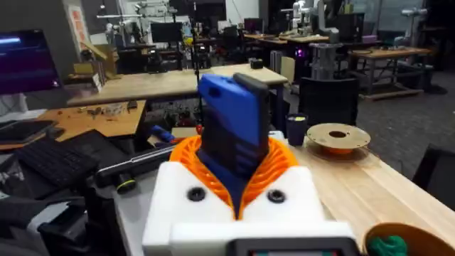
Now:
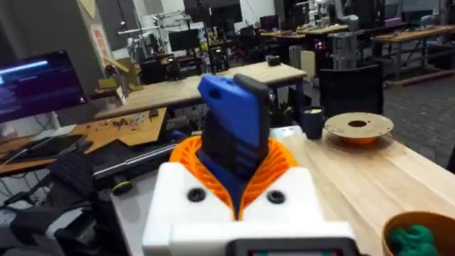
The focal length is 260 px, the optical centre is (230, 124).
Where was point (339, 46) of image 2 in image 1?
[319, 56]
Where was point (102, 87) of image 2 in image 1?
[77, 73]
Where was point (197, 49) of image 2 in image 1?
[180, 43]
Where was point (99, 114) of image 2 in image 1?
[72, 100]
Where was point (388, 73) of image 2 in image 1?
[362, 87]
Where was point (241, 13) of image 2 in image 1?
[225, 12]
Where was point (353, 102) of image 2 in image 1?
[330, 112]
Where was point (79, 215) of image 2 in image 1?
[65, 210]
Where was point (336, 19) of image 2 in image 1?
[318, 30]
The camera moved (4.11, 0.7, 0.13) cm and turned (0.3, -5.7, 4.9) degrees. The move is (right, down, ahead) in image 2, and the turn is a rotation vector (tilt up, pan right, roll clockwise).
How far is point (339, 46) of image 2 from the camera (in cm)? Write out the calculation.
Same point in image 1: (319, 56)
Lens distortion: small
Without the rotation = (319, 56) rotated by (-0.3, 5.7, -4.9) degrees = (342, 46)
Parallax in x = 342 − 339 = 3 px, too small to triangulate
Depth by eye ≈ 393.1 cm
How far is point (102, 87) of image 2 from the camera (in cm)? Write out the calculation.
Same point in image 1: (77, 73)
Lens distortion: small
Without the rotation = (77, 73) rotated by (-0.3, 5.7, -4.9) degrees = (107, 88)
Parallax in x = 107 − 102 = 5 px, too small to triangulate
Depth by eye ≈ 251.6 cm
